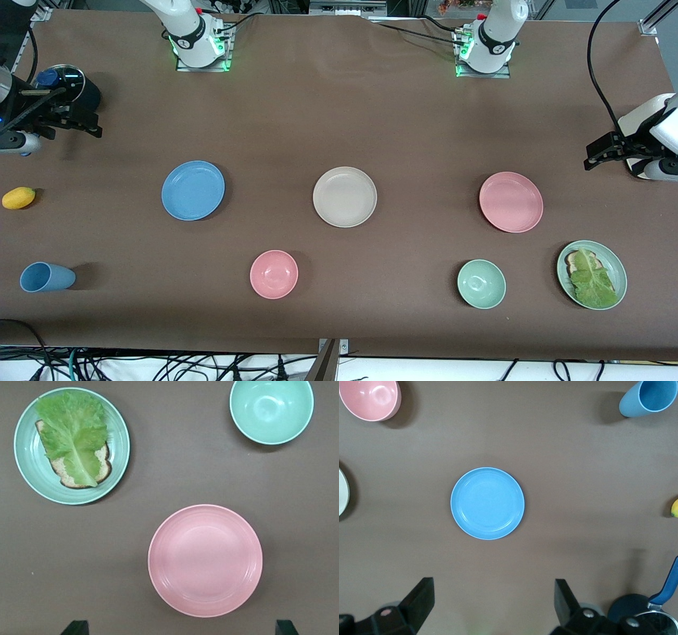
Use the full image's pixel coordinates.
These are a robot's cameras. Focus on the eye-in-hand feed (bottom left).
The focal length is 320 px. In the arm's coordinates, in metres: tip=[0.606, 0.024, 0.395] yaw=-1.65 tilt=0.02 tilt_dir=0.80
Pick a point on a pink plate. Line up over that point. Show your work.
Pink plate: pixel (205, 561)
Where the gripper would land: (201, 526)
Gap right in the image ~ 0.008 m
Gap up in the image ~ -0.064 m
Image right, in the arm's axes = (cos(yaw), sin(yaw)) = (cos(-1.65), sin(-1.65)) = (-0.079, -0.997)
Image up, in the arm's axes = (-sin(yaw), cos(yaw)) = (0.997, -0.079)
Move = gap right * image right + gap up * image up = 0.008 * (-0.079, -0.997) + (-0.064) * (0.997, -0.079) = (-0.064, -0.003) m
New position = tip + move = (0.606, 0.024) + (-0.064, -0.003) = (0.542, 0.021) m
Length of the move = sqrt((-0.064)**2 + (-0.003)**2) = 0.064 m
Lined up before the move (within 0.02 m)? 0.064 >= 0.02, so no
